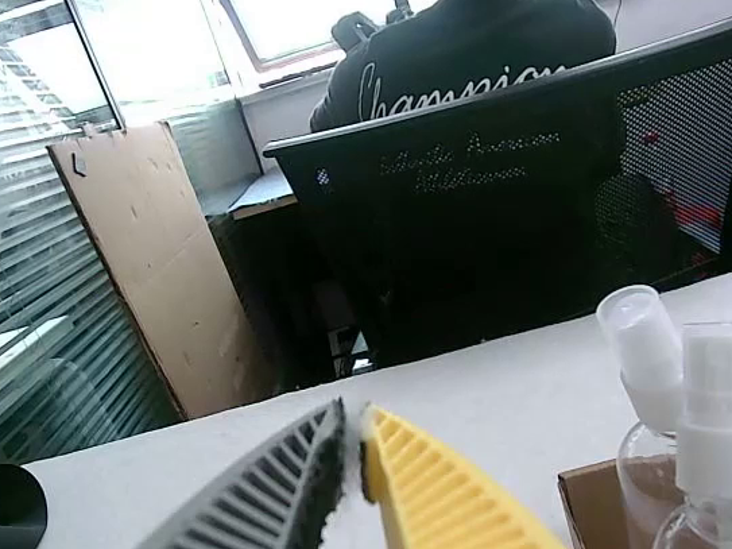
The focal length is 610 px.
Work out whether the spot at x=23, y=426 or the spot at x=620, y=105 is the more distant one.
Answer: The spot at x=23, y=426 is the more distant one.
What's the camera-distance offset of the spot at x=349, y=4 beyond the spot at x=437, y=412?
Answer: Around 157 cm deeper.
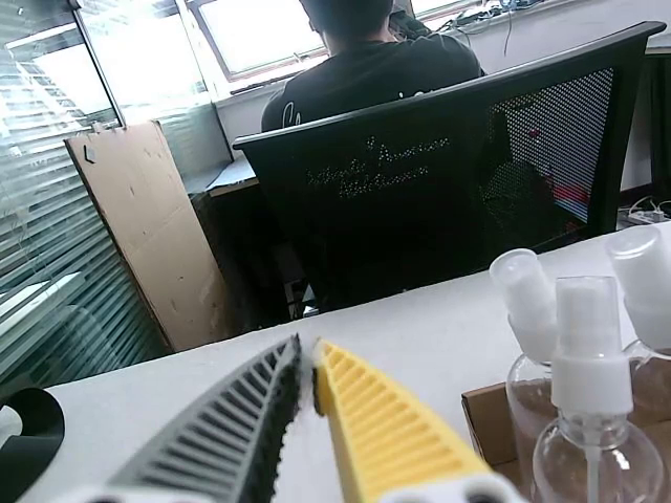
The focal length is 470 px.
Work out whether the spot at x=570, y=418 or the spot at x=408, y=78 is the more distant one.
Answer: The spot at x=408, y=78 is the more distant one.
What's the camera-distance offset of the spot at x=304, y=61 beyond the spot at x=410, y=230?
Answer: Around 138 cm deeper.
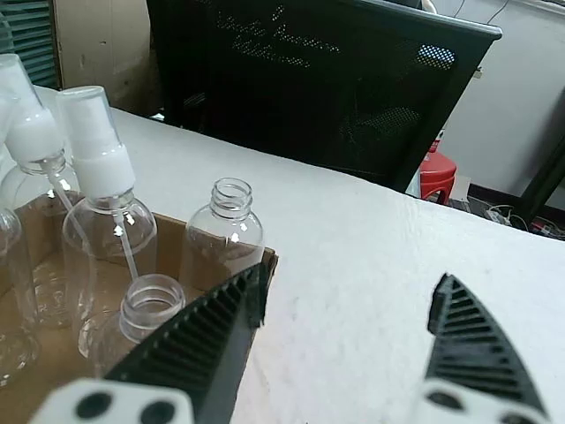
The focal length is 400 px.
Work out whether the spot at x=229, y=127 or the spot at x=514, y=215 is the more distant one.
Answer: The spot at x=514, y=215 is the more distant one.
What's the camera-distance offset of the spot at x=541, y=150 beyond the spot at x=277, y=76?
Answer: Around 142 cm deeper.
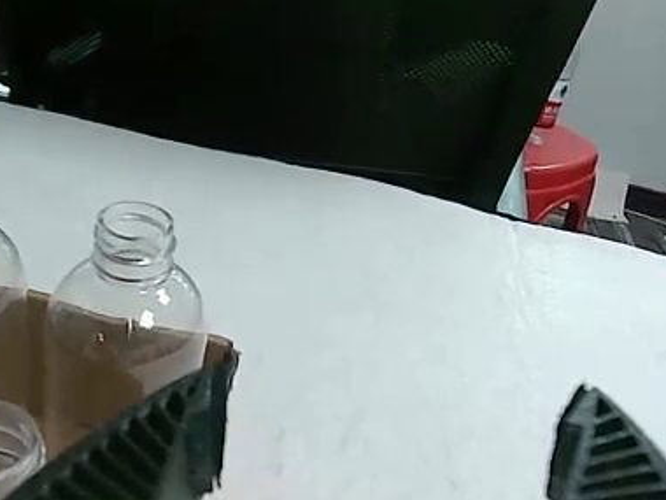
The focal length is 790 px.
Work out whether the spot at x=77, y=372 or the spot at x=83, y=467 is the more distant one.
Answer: The spot at x=77, y=372 is the more distant one.
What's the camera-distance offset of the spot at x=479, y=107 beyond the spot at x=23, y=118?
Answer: Around 15 cm deeper.
